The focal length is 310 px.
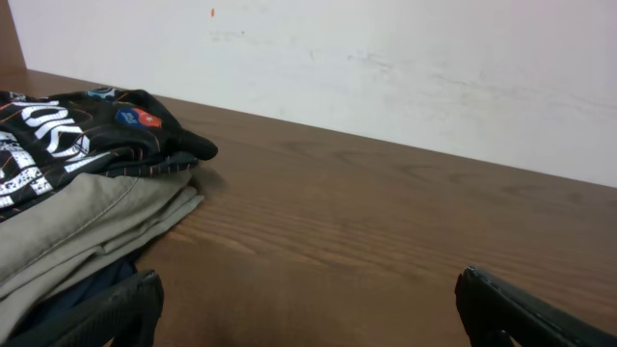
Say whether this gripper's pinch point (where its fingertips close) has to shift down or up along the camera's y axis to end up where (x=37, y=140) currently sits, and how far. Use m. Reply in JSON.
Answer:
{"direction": "up", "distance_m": 0.062}

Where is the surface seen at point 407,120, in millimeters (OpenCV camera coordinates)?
(183, -102, 599)

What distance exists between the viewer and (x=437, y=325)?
290 millimetres

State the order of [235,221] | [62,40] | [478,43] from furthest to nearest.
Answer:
[62,40], [478,43], [235,221]

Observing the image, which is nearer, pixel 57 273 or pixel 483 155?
pixel 57 273

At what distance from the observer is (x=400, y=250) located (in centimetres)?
36.8

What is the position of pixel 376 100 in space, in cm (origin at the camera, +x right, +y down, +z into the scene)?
(12.1, -13.7, 58.3)

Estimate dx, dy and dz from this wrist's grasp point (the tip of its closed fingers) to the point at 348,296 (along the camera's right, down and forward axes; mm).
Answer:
(36, 83, 204)

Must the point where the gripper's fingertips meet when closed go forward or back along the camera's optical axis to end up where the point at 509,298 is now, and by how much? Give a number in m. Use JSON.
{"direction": "back", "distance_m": 0.022}

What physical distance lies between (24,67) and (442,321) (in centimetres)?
80.6

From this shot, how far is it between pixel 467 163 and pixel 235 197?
1.506 feet

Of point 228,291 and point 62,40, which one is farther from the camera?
point 62,40

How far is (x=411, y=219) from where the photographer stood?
42.2 centimetres

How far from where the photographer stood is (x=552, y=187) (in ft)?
1.97

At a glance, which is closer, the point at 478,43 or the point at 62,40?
the point at 478,43

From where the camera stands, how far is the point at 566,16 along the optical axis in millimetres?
497

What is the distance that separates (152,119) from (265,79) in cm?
31.0

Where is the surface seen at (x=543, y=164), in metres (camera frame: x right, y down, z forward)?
(0.473, -0.020, 0.632)

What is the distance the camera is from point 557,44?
517 mm

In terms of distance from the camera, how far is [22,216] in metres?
0.20

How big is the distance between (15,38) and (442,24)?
753 millimetres

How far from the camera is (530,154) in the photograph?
62.3 cm

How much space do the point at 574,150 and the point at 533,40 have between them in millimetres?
251

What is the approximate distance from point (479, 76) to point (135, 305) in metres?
0.62

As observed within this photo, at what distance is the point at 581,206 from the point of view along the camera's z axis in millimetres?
552

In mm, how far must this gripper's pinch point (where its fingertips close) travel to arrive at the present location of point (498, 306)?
51

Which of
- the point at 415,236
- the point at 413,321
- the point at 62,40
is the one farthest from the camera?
the point at 62,40
